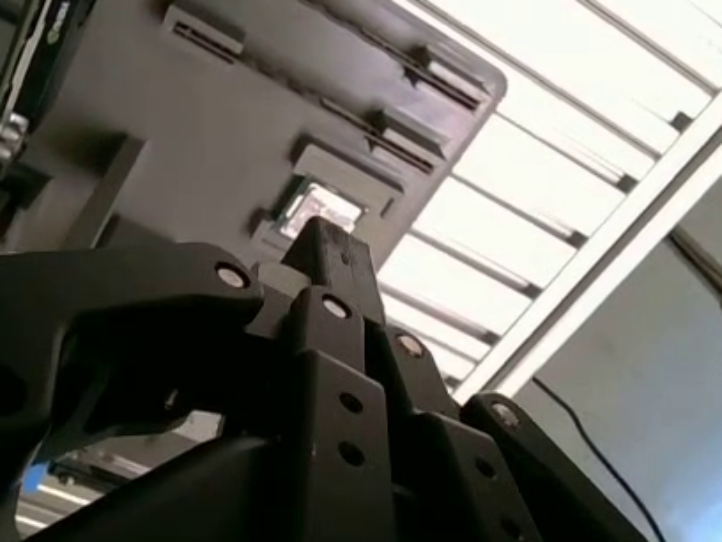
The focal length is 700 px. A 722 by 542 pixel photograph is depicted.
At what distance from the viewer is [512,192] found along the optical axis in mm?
383

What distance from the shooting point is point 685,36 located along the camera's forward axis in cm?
34.8

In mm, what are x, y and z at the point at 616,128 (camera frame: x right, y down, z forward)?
(131, -73, 370)

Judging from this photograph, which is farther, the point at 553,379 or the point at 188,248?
the point at 553,379

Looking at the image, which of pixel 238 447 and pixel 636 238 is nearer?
pixel 238 447

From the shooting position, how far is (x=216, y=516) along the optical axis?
0.072 m

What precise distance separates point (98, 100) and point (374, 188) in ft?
0.466

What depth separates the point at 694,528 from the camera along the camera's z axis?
6.126ft

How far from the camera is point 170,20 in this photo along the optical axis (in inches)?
11.53

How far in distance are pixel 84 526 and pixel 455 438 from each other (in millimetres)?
51

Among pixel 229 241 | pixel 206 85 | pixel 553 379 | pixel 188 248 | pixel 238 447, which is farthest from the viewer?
pixel 553 379

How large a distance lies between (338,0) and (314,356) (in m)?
0.253

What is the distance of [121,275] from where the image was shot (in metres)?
0.096

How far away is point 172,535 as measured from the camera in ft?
0.221

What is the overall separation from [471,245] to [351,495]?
1.086ft

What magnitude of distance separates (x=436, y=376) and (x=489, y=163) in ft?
0.877

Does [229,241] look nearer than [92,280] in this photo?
No

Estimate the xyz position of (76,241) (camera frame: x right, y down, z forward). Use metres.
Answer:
(-0.105, -0.011, 0.252)

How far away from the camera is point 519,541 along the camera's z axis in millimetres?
81

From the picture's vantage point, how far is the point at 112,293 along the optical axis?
0.091 meters

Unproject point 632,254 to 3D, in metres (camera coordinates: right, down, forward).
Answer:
(0.153, -0.009, 0.409)

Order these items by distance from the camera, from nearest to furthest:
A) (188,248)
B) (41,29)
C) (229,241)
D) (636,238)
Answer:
(188,248) → (41,29) → (229,241) → (636,238)

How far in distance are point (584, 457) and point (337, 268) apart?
1657 millimetres
